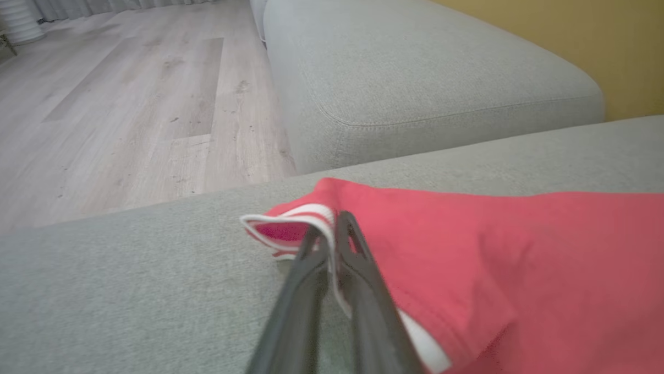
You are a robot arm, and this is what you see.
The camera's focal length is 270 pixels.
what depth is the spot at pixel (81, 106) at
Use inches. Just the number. 46.4
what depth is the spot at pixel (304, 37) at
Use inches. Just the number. 24.9
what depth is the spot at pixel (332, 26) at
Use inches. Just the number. 25.1
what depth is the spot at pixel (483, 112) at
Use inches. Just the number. 16.1
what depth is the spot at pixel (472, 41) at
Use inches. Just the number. 21.7
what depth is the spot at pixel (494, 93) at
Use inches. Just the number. 16.6
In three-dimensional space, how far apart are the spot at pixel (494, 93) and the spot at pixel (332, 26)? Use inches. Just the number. 15.9
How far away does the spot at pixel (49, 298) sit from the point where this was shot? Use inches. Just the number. 6.3
